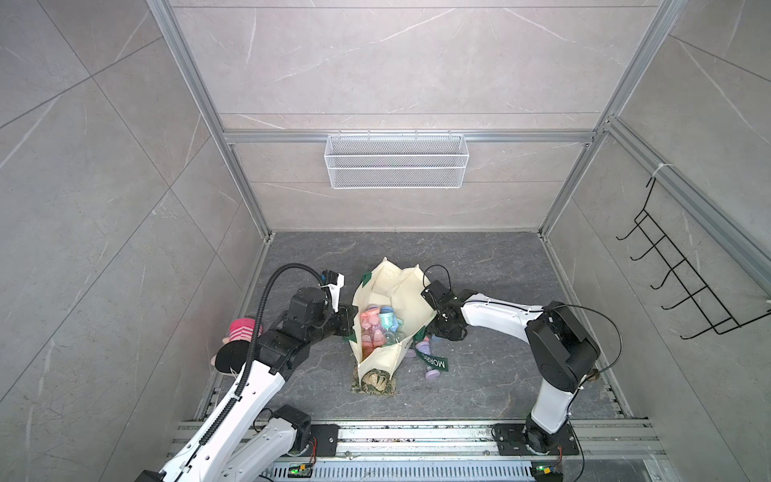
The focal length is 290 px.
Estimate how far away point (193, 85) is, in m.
0.807
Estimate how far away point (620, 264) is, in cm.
89.0
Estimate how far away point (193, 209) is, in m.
0.821
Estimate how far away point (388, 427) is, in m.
0.786
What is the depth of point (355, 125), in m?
0.923
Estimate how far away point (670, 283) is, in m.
0.722
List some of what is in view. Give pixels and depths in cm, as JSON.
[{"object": "aluminium base rail", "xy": [371, 451], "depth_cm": 74.3}, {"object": "white wire mesh basket", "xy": [425, 166], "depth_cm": 95.6}, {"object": "black wire hook rack", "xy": [722, 320], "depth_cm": 59.4}]
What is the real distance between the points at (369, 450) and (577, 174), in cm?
109.8
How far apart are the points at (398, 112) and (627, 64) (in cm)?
63.6
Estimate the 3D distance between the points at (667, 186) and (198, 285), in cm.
125.2
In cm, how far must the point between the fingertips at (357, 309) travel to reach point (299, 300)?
23.7
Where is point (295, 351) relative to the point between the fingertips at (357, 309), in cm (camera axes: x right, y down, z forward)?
-8.0, 3.1, -24.0
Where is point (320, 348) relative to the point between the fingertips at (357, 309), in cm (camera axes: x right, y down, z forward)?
-13.5, 15.2, 16.5
